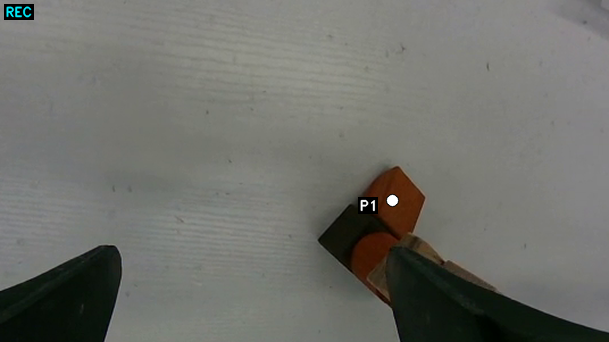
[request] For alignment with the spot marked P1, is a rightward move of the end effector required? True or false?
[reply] True
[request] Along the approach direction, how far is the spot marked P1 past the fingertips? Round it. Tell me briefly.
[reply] Around 3in to go.
